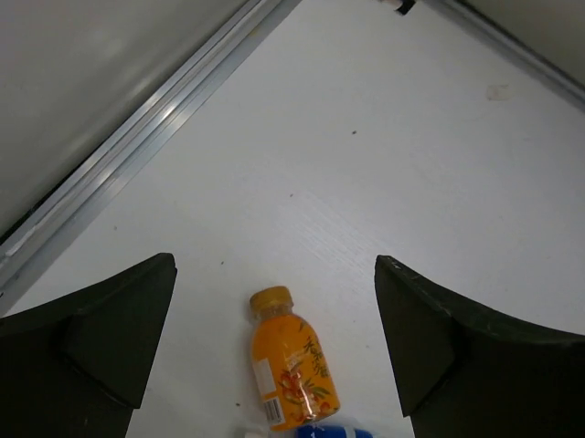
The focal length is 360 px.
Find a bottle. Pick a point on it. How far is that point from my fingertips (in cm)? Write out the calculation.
Where the fingertips would meet: pixel (272, 262), depth ≈ 14.9 cm
Bottle: pixel (291, 370), depth ≈ 29.5 cm
Forward = object depth - fingertip depth = 29.5 - 14.9 = 14.6 cm
Right of the fingertips ≈ 1.0 cm
Down from the fingertips ≈ 10.5 cm
Distance = √(forward² + right² + down²) = √(14.6² + 1.0² + 10.5²) = 18.0 cm
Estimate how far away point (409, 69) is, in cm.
43.8
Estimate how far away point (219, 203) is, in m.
0.38
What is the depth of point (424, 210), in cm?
40.1
